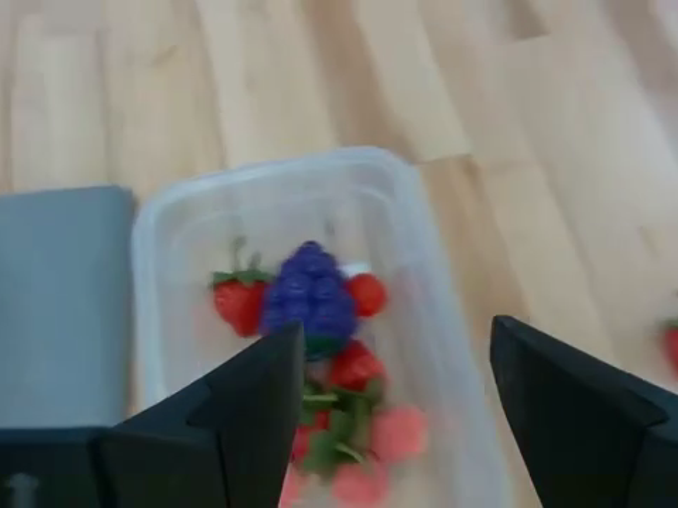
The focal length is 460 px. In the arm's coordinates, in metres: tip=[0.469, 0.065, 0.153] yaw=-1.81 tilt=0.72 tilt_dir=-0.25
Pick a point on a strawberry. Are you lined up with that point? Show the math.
Strawberry: pixel (356, 367)
Where the gripper would land, going straight down: (374, 388)
Error right in the image ≈ -0.009 m
Error up in the image ≈ 0.010 m
Image right, in the arm's axes = (cos(yaw), sin(yaw)) = (cos(-1.81), sin(-1.81)) = (-0.237, -0.972)
Image up, in the arm's axes = (-sin(yaw), cos(yaw)) = (0.972, -0.237)
Move = error right × image right + error up × image up = -0.009 × (-0.237, -0.972) + 0.010 × (0.972, -0.237) = (0.012, 0.006) m
Goal = tip + move = (0.469, 0.065) + (0.012, 0.006) = (0.481, 0.071) m
Length of the move = √(0.012² + 0.006²) = 0.013 m
Lined up (within 0.02 m)? 0.013 < 0.02, so yes
